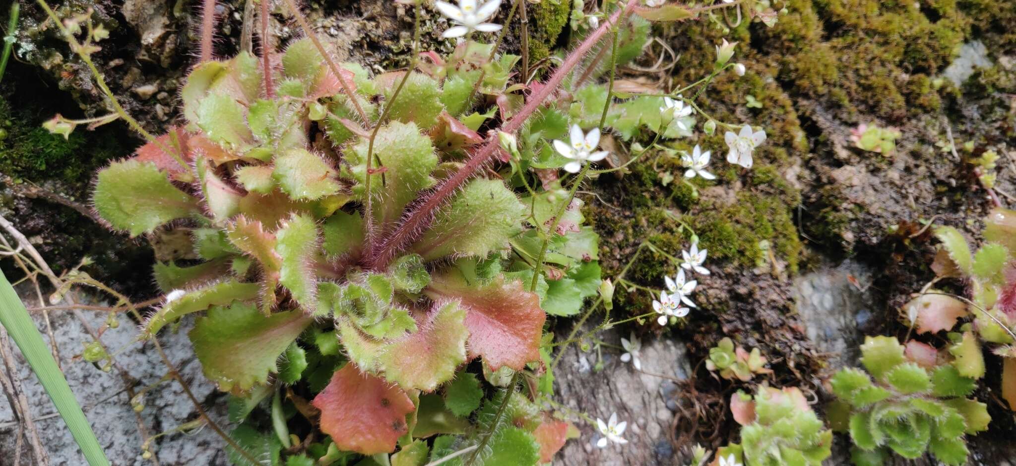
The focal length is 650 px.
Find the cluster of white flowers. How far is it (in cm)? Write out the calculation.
Pixel: (681, 287)
Endpoints: (626, 348), (701, 249)
Apparent size = √((701 - 626)² + (348 - 249)²) = 124 px
Physical size ≈ 3.8 cm
Distance = focal length · physical size / apparent size = 650 · 3.8 / 124 = 19.9 cm
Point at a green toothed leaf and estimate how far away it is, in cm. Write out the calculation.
Pixel: (243, 343)
Endpoints: (197, 357), (311, 321)
Apparent size = √((311 - 197)² + (357 - 321)²) = 120 px
Physical size ≈ 2.9 cm
Distance = focal length · physical size / apparent size = 650 · 2.9 / 120 = 15.7 cm
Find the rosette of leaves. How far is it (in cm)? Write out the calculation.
Pixel: (735, 361)
Endpoints: (709, 355), (771, 370)
Apparent size = √((771 - 709)² + (370 - 355)²) = 64 px
Physical size ≈ 2.1 cm
Distance = focal length · physical size / apparent size = 650 · 2.1 / 64 = 21.3 cm
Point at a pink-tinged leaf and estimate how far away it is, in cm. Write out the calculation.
Pixel: (496, 319)
Endpoints: (438, 276), (539, 353)
Apparent size = √((539 - 438)² + (353 - 276)²) = 127 px
Physical size ≈ 3.2 cm
Distance = focal length · physical size / apparent size = 650 · 3.2 / 127 = 16.4 cm
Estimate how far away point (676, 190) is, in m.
0.227
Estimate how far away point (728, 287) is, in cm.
22.1
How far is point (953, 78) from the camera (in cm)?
25.4
